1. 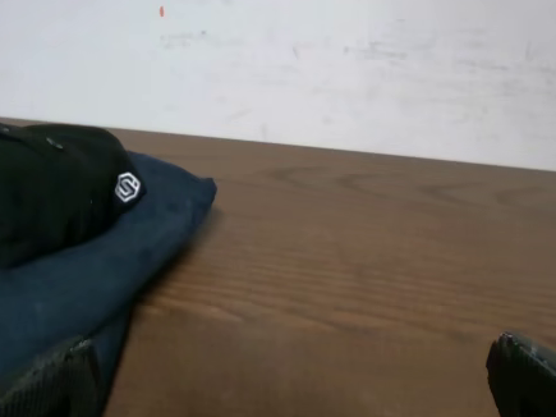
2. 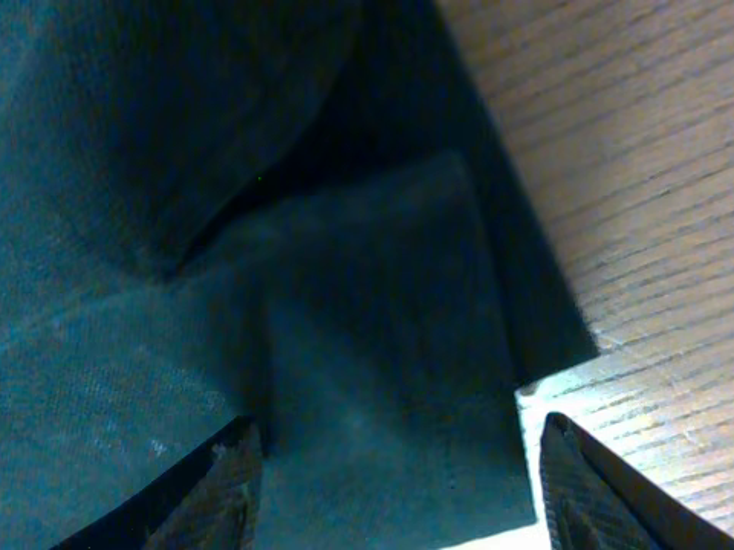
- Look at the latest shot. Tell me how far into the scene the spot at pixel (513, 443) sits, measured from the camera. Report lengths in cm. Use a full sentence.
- The depth of the spot at pixel (513, 443) is 10.5 centimetres.
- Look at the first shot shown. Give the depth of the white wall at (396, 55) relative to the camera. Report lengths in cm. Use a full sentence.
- The distance between the lens and the white wall at (396, 55) is 54.4 centimetres.
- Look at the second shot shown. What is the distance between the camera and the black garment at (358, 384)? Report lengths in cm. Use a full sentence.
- The black garment at (358, 384) is at a depth of 10.1 centimetres.
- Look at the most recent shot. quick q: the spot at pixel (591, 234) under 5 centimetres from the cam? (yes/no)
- No.
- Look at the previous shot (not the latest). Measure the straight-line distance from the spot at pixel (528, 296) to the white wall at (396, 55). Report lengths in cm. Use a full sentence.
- A straight line from the spot at pixel (528, 296) to the white wall at (396, 55) would be 34.2 centimetres long.
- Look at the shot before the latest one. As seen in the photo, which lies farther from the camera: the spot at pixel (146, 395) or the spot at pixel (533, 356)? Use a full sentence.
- Measured from the camera, the farther of the spot at pixel (146, 395) and the spot at pixel (533, 356) is the spot at pixel (146, 395).
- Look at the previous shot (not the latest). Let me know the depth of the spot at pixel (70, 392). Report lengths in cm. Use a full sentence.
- The camera is separated from the spot at pixel (70, 392) by 8.6 centimetres.
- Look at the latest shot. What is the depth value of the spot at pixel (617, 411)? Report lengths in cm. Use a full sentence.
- In camera coordinates, the spot at pixel (617, 411) has a depth of 10.2 centimetres.
